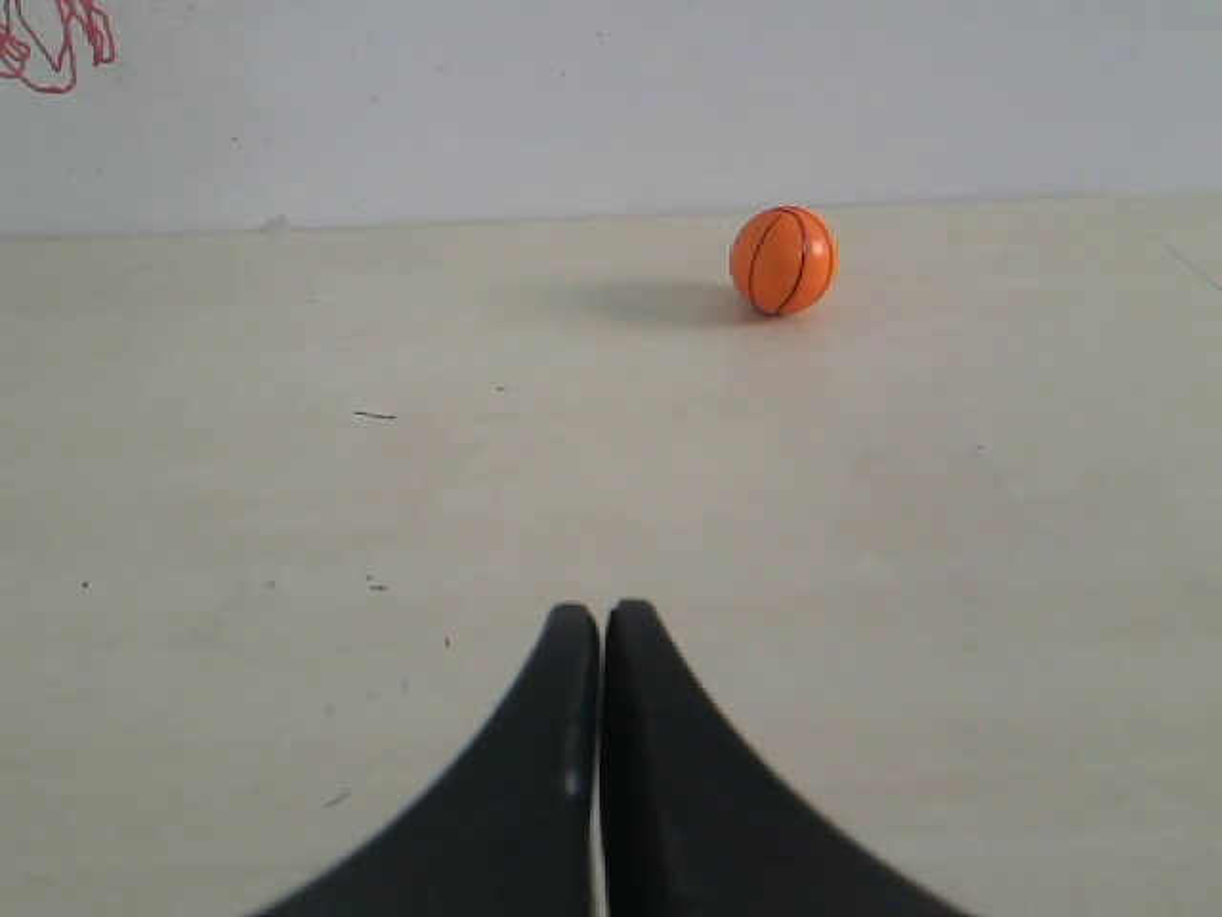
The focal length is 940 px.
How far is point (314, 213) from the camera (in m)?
0.672
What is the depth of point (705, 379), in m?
0.491
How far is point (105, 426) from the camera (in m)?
0.476
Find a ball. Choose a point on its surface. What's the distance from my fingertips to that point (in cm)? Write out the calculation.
Where the fingertips would meet: at (603, 671), depth ~ 12.0 cm
Ball: at (783, 256), depth ~ 51.8 cm
Ahead = object depth - fingertip depth = 51.8 - 12.0 = 39.8 cm
Right of the fingertips ~ 9.7 cm
Down from the fingertips ~ -12.2 cm
Distance = sqrt(ahead**2 + right**2 + down**2) = sqrt(39.8**2 + 9.7**2 + (-12.2)**2) = 42.7 cm
